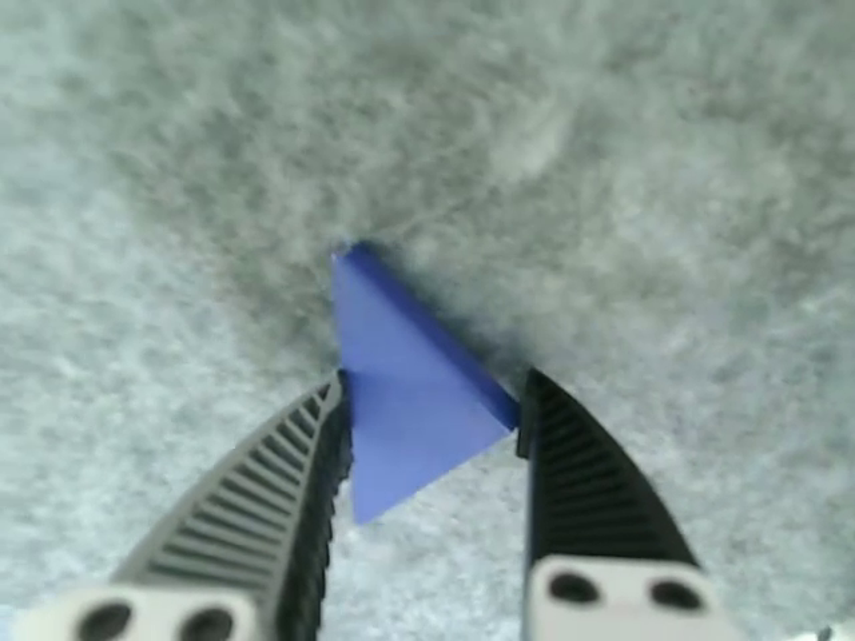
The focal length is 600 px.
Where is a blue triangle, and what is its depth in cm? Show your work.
Pixel: (410, 399)
Edges: (332, 296), (444, 473)
Size in pixels = sqrt((444 - 332)^2 + (473 - 296)^2) = 209 px
Physical size: about 4.2 cm
Depth = focal length * physical size / size in pixels = 600 * 4.2 / 209 = 12.1 cm
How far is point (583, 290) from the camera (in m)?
0.11
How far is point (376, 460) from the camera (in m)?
0.12
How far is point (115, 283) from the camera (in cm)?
10.8
